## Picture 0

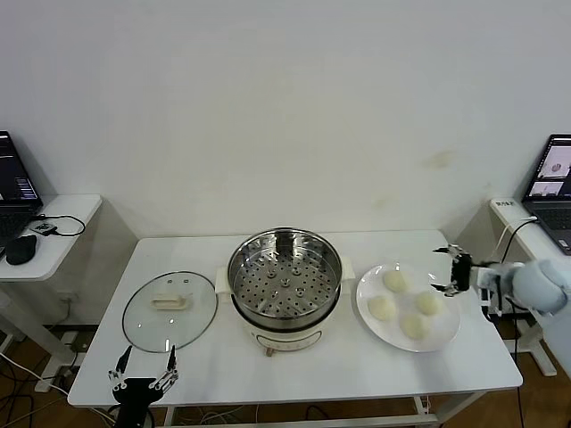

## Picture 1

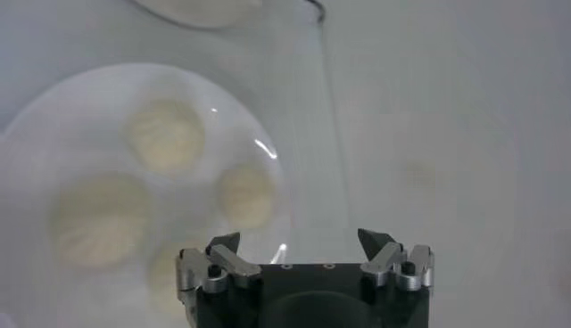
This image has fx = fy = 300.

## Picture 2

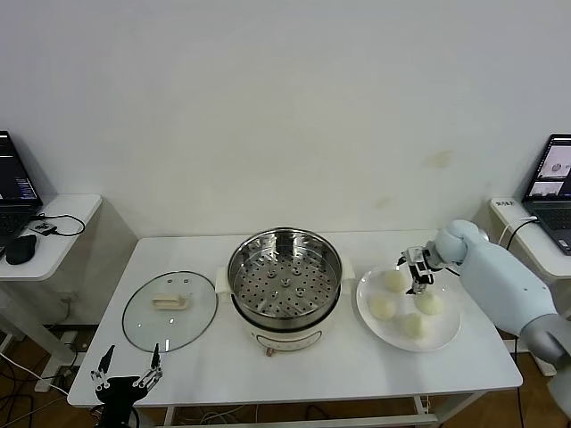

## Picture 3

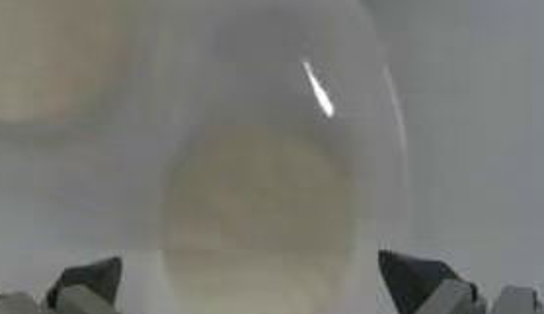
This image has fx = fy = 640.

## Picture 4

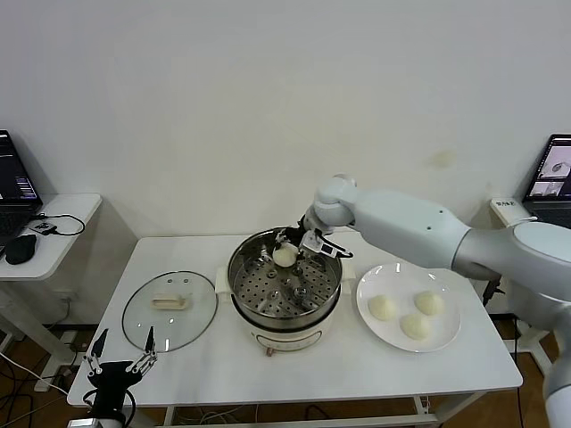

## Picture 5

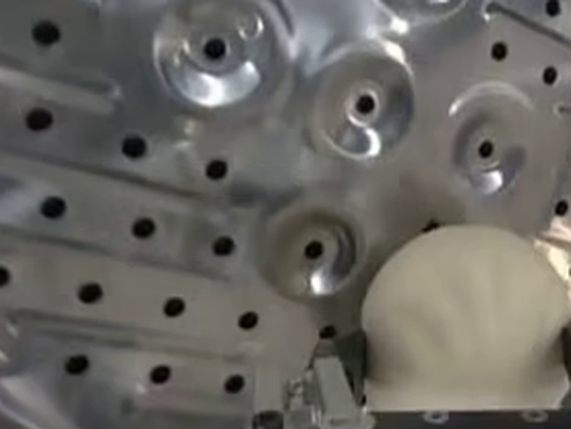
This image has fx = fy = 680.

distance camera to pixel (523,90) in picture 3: 0.335 metres
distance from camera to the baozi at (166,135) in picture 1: 0.337 metres
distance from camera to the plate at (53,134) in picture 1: 0.253 metres
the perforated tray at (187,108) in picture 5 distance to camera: 0.209 metres
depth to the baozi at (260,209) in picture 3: 0.268 metres
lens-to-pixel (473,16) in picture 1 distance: 0.449 metres
